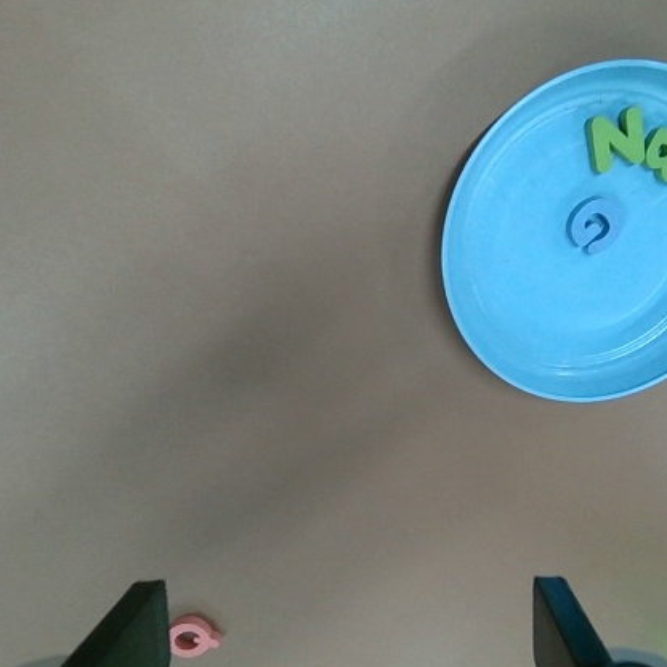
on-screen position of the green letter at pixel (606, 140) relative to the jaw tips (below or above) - Above.
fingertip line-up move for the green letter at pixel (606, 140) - Right by 13 centimeters, up by 16 centimeters.
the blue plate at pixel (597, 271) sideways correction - Right by 14 centimeters.
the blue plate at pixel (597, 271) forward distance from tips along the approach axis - 23 centimeters.
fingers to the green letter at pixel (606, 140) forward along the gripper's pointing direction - 20 centimeters.
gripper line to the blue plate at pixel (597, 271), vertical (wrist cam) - Up by 9 centimeters.
